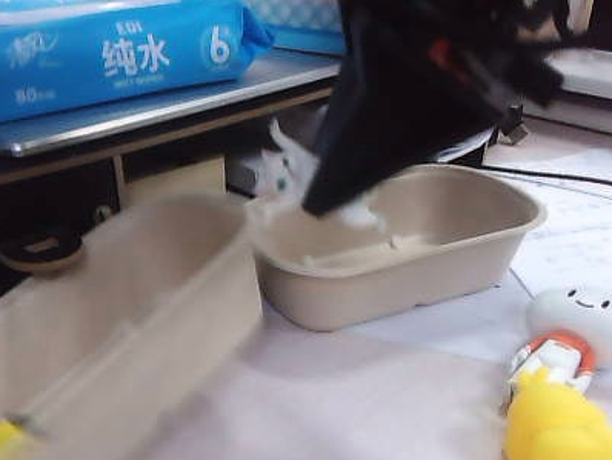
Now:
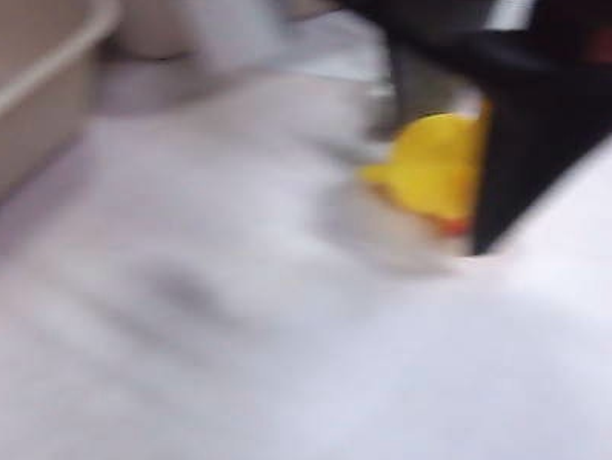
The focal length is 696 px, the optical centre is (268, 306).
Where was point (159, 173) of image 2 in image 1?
[328, 432]
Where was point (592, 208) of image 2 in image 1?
out of view
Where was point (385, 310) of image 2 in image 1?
out of view
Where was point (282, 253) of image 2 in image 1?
out of view
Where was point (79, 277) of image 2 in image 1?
out of view
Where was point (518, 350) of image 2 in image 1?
out of view
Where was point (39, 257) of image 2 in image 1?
out of view
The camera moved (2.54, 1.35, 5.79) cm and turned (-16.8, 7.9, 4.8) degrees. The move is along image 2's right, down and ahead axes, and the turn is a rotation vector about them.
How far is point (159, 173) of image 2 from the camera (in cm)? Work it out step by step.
Same point in image 1: (328, 432)
Lens distortion: small
Without the rotation = (328, 432) rotated by (16.8, -7.9, -4.8) degrees = (233, 225)
Shift in x = 233 - 159 = 74 px
Pixels from centre = 233 - 268 = -35 px
Depth = (focal length * move right - pixels from centre * move ahead) / shift = (696 * 2.54 - (-35) * 5.79) / 74 = (1767.84 - (-202.65)) / 74 = 1970.49 / 74 = 26.6 cm
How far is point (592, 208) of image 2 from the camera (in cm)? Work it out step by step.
Same point in image 1: out of view, so can't triangulate
Depth ~ 25.8 cm
